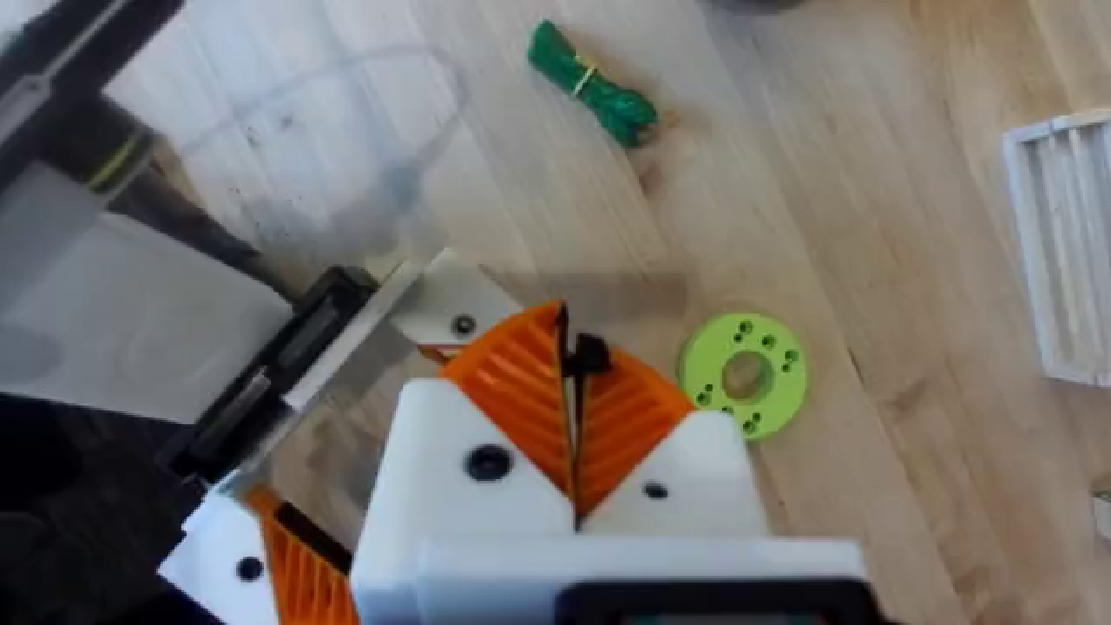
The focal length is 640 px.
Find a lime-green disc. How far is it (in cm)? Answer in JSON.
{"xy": [747, 337], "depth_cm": 43.8}
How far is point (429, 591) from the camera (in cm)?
10.7
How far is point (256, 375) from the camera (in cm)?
23.4
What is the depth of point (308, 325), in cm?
23.9
